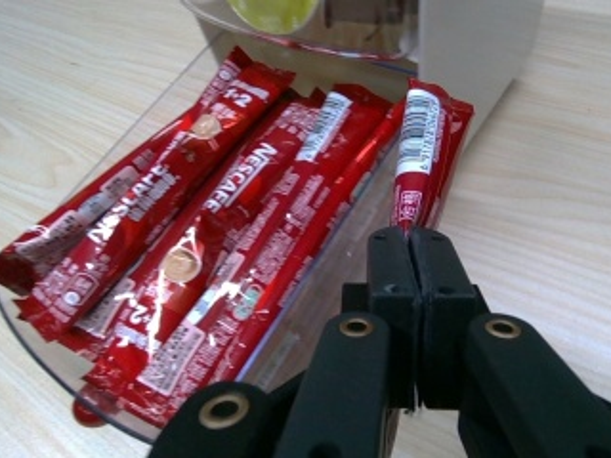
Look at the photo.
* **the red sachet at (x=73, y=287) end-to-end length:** 148 mm.
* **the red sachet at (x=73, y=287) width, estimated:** 18 mm.
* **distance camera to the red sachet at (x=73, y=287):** 154 mm.
